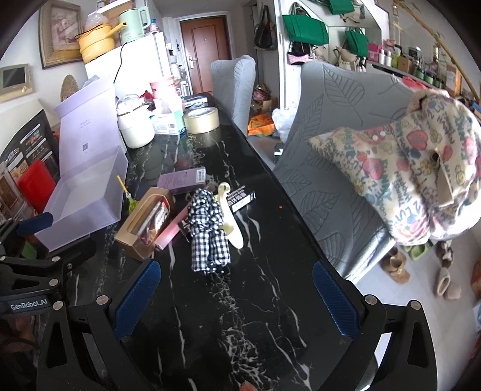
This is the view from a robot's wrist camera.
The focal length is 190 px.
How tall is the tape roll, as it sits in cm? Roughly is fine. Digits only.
5
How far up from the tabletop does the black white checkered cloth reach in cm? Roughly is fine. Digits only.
6
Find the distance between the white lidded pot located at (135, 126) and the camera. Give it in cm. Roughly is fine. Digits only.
43
